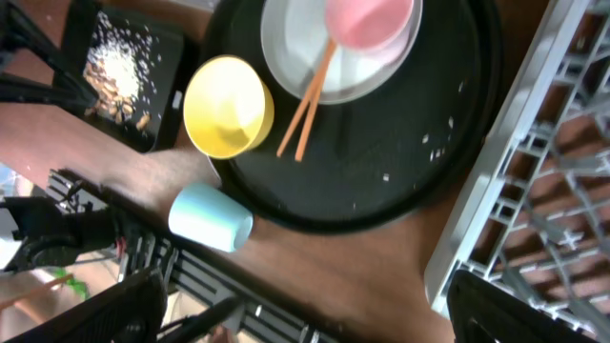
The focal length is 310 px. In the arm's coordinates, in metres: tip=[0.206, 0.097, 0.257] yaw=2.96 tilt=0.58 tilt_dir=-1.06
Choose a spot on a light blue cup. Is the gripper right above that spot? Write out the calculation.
Light blue cup: pixel (211, 219)
Going straight down, the gripper lands at: (396, 207)
Error right in the picture ≈ -0.207 m
Error up in the picture ≈ -0.020 m
Picture right, in the arm's axes = (cos(yaw), sin(yaw)) = (cos(2.96), sin(2.96)) = (-0.984, 0.181)
Picture up, in the arm's axes = (-sin(yaw), cos(yaw)) = (-0.181, -0.984)
Move = error right × picture right + error up × picture up = -0.207 × (-0.984, 0.181) + (-0.020) × (-0.181, -0.984) = (0.207, -0.018) m
New position = tip + move = (0.206, 0.097) + (0.207, -0.018) = (0.413, 0.079) m
Distance to move = √(0.207² + (-0.018)²) = 0.208 m
Lined up (within 0.02 m)? 0.208 ≥ 0.02, so no
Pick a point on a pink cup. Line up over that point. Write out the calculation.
Pink cup: pixel (367, 23)
Going straight down, the gripper lands at: (396, 207)
Error right in the picture ≈ -0.015 m
Error up in the picture ≈ 0.164 m
Picture right, in the arm's axes = (cos(yaw), sin(yaw)) = (cos(2.96), sin(2.96)) = (-0.984, 0.181)
Picture up, in the arm's axes = (-sin(yaw), cos(yaw)) = (-0.181, -0.984)
Move = error right × picture right + error up × picture up = -0.015 × (-0.984, 0.181) + 0.164 × (-0.181, -0.984) = (-0.015, -0.164) m
New position = tip + move = (0.206, 0.097) + (-0.015, -0.164) = (0.191, -0.067) m
Distance to move = √((-0.015)² + (-0.164)²) = 0.165 m
Lined up before the move (within 0.02 m)? 0.165 ≥ 0.02, so no
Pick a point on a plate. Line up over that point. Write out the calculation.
Plate: pixel (295, 36)
Going straight down, the gripper lands at: (396, 207)
Error right in the picture ≈ -0.120 m
Error up in the picture ≈ 0.205 m
Picture right, in the arm's axes = (cos(yaw), sin(yaw)) = (cos(2.96), sin(2.96)) = (-0.984, 0.181)
Picture up, in the arm's axes = (-sin(yaw), cos(yaw)) = (-0.181, -0.984)
Move = error right × picture right + error up × picture up = -0.120 × (-0.984, 0.181) + 0.205 × (-0.181, -0.984) = (0.081, -0.223) m
New position = tip + move = (0.206, 0.097) + (0.081, -0.223) = (0.287, -0.126) m
Distance to move = √(0.081² + (-0.223)²) = 0.237 m
Lined up before the move (within 0.02 m)? 0.237 ≥ 0.02, so no
